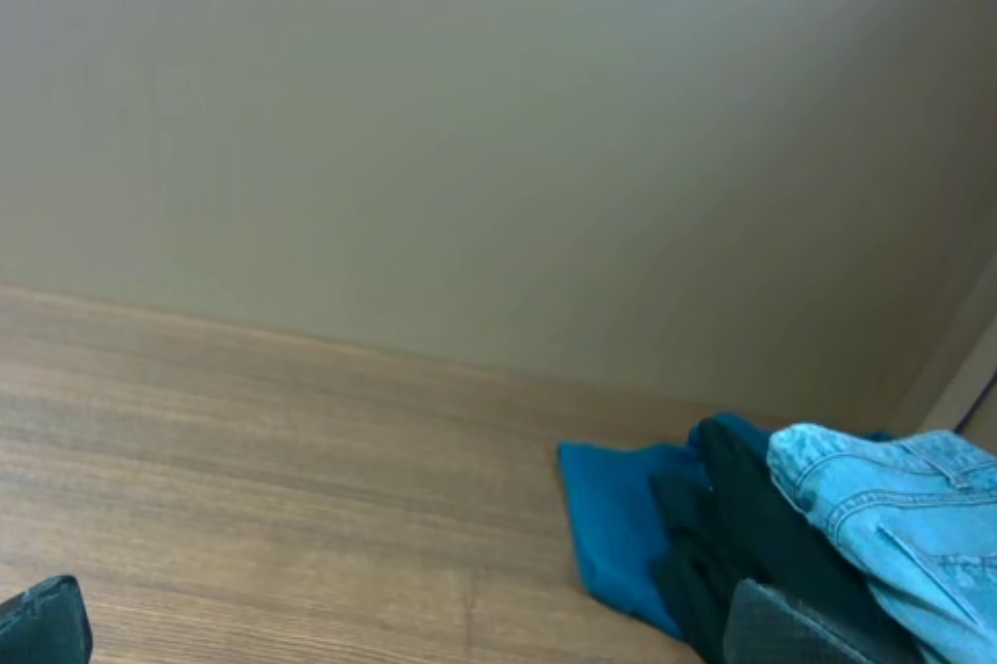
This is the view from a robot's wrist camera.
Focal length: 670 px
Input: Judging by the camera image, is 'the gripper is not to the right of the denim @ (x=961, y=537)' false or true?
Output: True.
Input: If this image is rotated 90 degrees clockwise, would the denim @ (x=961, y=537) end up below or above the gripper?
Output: Below.
